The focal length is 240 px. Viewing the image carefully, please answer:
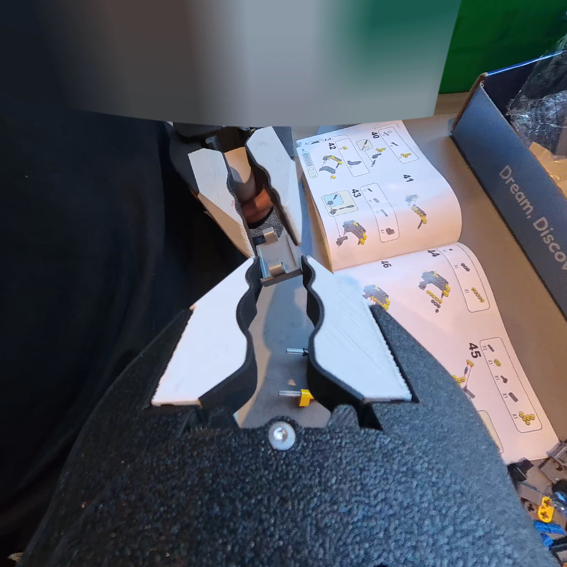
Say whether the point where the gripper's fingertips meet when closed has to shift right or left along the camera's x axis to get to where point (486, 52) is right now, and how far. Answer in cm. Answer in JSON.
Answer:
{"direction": "right", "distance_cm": 21.9}

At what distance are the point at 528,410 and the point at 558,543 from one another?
8.0 cm

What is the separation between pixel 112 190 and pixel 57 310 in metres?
0.09

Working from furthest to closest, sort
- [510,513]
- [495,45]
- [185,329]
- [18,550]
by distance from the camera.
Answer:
[495,45]
[18,550]
[185,329]
[510,513]

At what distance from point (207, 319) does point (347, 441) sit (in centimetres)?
6.0

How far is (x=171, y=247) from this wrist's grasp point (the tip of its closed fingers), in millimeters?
137

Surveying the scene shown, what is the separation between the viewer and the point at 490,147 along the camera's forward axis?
0.23 meters

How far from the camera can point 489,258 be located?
228 millimetres

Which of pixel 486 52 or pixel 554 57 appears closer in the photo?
pixel 554 57

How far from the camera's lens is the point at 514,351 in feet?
0.66

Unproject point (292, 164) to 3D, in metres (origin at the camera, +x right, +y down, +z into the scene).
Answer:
(0.006, -0.085, 0.169)

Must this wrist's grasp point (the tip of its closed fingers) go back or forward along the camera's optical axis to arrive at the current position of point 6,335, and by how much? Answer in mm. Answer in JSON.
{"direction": "back", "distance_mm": 31}

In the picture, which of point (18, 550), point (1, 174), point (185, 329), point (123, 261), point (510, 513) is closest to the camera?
point (510, 513)

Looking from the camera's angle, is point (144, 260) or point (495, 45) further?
point (495, 45)

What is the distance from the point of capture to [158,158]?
22.0cm

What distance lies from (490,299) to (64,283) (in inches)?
12.46

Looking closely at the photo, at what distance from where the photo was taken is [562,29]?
23.0cm

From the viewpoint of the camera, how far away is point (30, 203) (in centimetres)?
12.4

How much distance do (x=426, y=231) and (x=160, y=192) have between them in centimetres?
25.0

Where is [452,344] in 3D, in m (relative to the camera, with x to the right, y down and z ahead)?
(0.146, 0.053, 0.206)

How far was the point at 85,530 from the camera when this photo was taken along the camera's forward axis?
3.9 cm

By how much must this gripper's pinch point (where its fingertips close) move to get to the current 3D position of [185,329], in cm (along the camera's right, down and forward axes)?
(-3.4, 3.0, -6.9)

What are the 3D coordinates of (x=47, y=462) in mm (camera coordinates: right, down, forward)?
(-162, 123, 164)

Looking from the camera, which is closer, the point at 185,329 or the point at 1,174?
the point at 185,329

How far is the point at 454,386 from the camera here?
67 millimetres

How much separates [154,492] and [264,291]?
0.689ft

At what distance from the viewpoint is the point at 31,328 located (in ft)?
0.42
